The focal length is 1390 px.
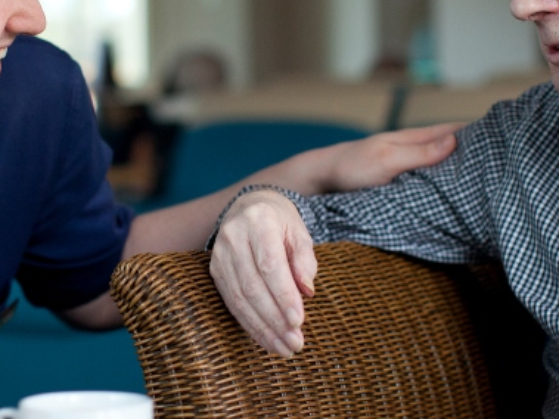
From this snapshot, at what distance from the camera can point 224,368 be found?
1.22 metres

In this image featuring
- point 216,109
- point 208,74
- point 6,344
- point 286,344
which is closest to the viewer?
point 286,344

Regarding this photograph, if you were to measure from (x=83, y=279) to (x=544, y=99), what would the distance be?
21.8 inches

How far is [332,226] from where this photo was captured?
153 centimetres

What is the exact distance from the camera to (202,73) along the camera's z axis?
7.35 metres

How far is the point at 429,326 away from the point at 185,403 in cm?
35

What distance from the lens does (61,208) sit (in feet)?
5.10

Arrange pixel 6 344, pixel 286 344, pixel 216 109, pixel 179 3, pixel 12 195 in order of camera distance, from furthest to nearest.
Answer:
pixel 179 3, pixel 216 109, pixel 6 344, pixel 12 195, pixel 286 344

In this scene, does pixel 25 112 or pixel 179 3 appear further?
pixel 179 3

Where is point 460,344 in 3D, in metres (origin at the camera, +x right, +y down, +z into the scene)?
(0.19, 0.14, 1.49)

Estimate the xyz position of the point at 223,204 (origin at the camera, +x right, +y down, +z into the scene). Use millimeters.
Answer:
(-63, -6, 1562)

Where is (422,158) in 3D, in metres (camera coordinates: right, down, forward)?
(0.16, -0.06, 1.55)

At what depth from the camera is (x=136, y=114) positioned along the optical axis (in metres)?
5.39

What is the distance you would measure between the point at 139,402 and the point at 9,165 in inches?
24.9

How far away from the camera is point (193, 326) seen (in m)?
1.22

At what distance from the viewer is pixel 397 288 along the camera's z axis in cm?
145

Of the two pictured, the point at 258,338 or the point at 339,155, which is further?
the point at 339,155

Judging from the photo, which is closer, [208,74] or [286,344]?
[286,344]

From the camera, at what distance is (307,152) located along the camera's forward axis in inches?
62.9

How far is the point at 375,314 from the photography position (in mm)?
1393

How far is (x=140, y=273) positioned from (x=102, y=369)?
122 centimetres

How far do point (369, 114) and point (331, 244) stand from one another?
2.44m

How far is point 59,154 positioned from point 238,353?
0.40 m
